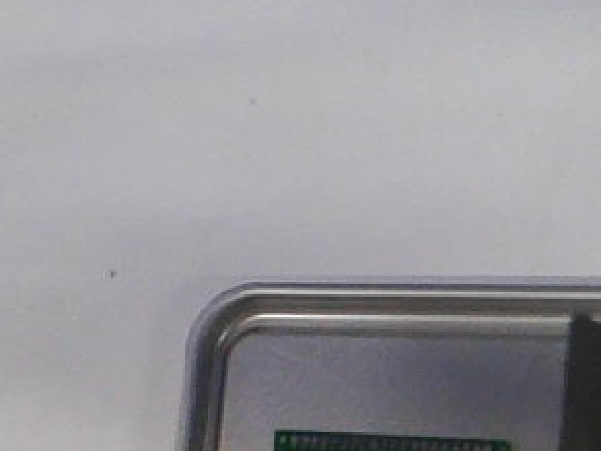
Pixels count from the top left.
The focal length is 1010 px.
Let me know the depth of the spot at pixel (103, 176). That's 0.32 meters.
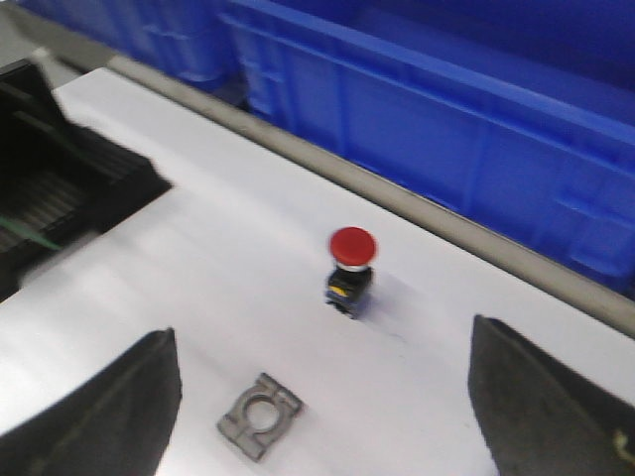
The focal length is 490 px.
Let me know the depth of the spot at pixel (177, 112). That's 0.62 meters.
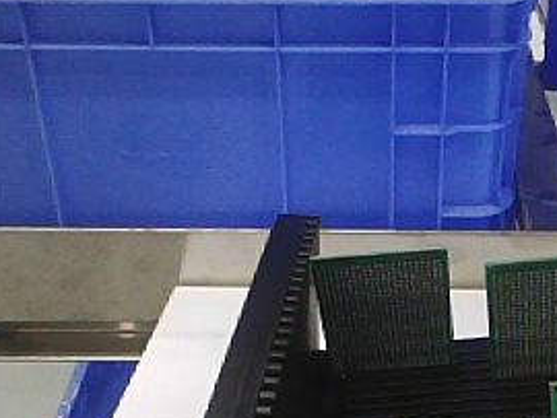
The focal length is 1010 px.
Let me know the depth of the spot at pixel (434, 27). That's 0.55 meters.
